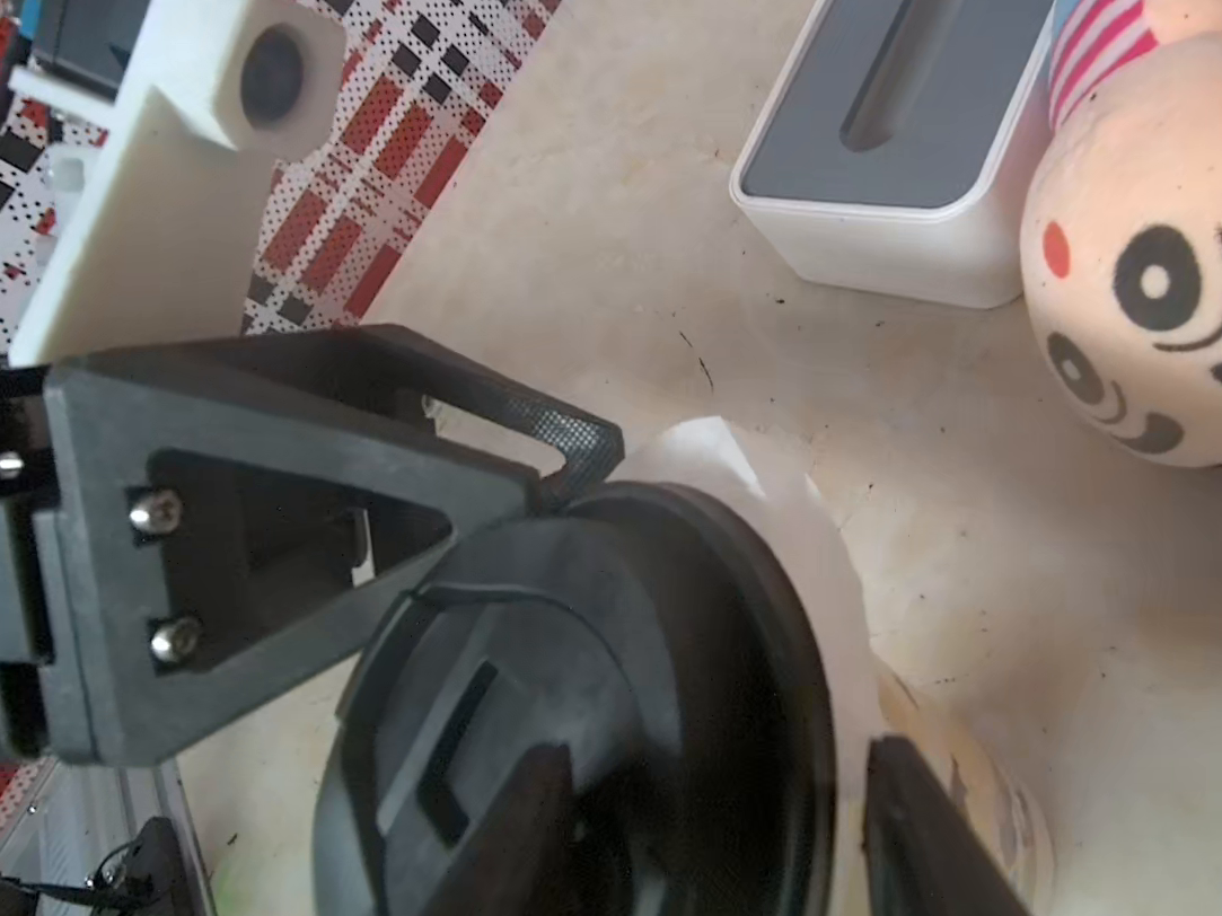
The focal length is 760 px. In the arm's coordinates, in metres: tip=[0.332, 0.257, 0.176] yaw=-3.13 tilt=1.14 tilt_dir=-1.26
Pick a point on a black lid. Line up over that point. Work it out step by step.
Black lid: at (603, 630)
Going straight down, the gripper lands at: (716, 809)
Error right in the picture ≈ -0.009 m
Error up in the picture ≈ 0.018 m
Picture right, in the arm's axes = (cos(yaw), sin(yaw)) = (cos(-3.13), sin(-3.13)) = (-1.000, -0.012)
Picture up, in the arm's axes = (-sin(yaw), cos(yaw)) = (0.012, -1.000)
Move = error right × picture right + error up × picture up = -0.009 × (-1.000, -0.012) + 0.018 × (0.012, -1.000) = (0.009, -0.018) m
Target = tip + move = (0.332, 0.257) + (0.009, -0.018) = (0.341, 0.239) m
Distance to move = √(0.009² + (-0.018)²) = 0.02012 m
Lined up before the move (within 0.02 m)? 0.02012 ≥ 0.02, so no
